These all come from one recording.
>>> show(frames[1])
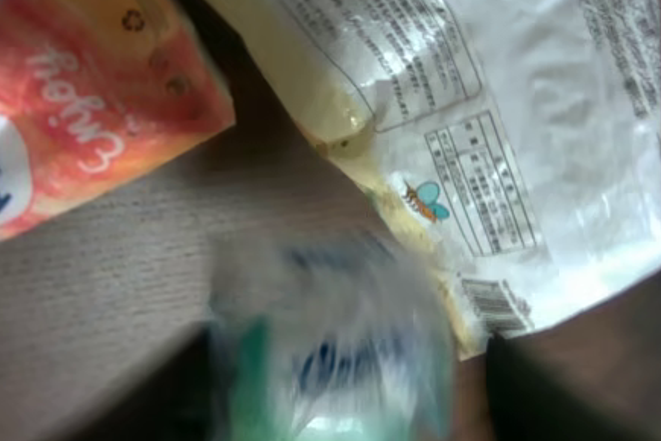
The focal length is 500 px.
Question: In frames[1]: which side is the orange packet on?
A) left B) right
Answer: A

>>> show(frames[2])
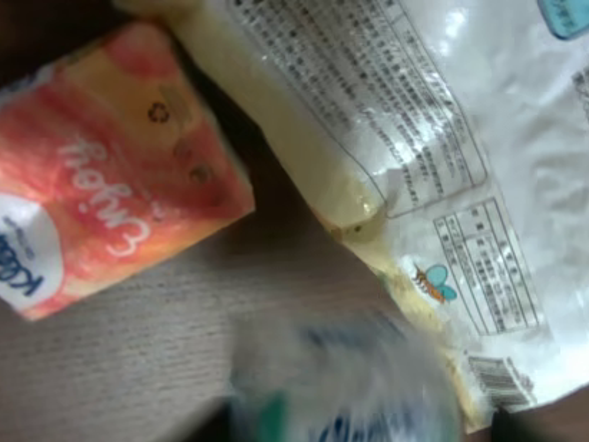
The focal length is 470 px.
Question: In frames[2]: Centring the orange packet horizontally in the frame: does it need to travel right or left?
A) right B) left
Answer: A

